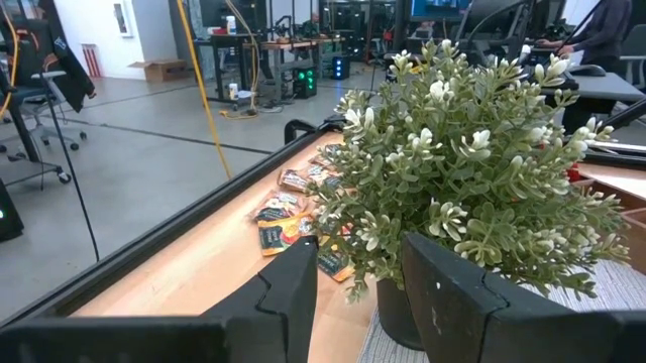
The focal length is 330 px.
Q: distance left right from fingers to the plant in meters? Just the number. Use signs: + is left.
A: -0.067
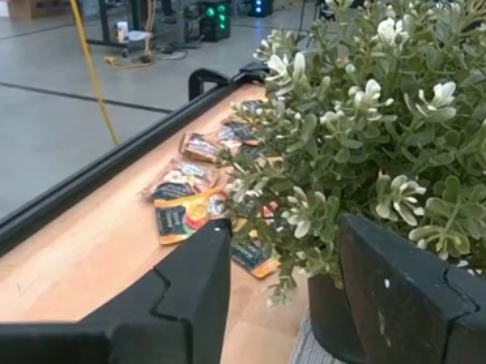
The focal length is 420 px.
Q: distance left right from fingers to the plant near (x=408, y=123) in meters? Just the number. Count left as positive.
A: -0.055
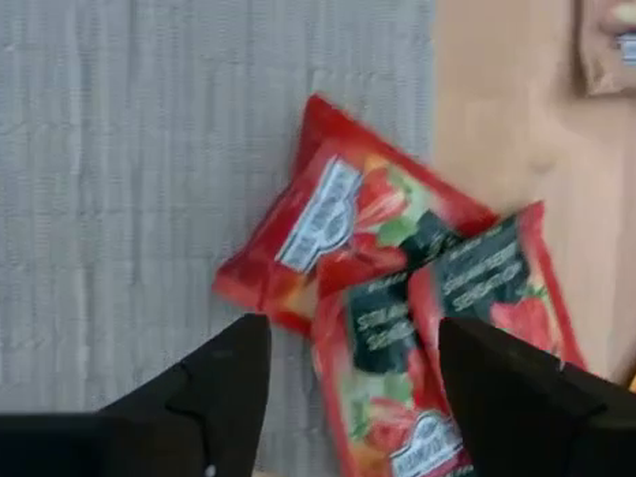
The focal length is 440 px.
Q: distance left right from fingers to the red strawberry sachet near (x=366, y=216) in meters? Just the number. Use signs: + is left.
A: -0.005
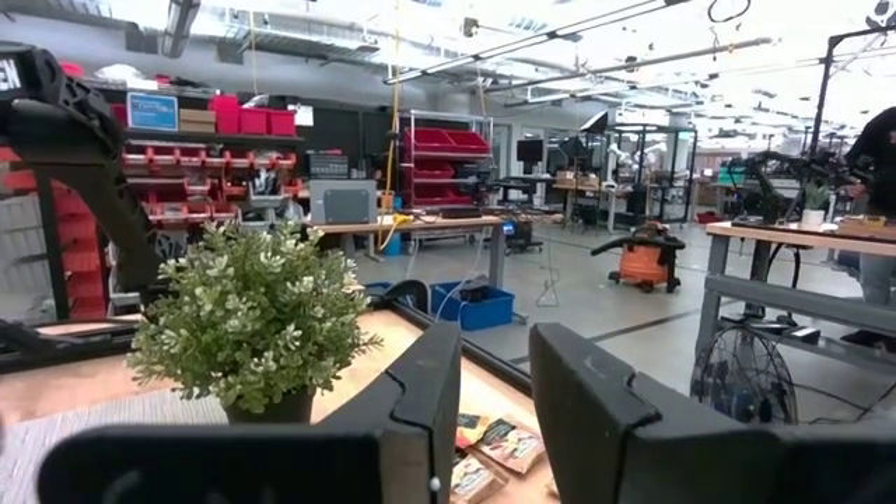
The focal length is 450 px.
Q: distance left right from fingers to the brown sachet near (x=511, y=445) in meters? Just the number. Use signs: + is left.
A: -0.049
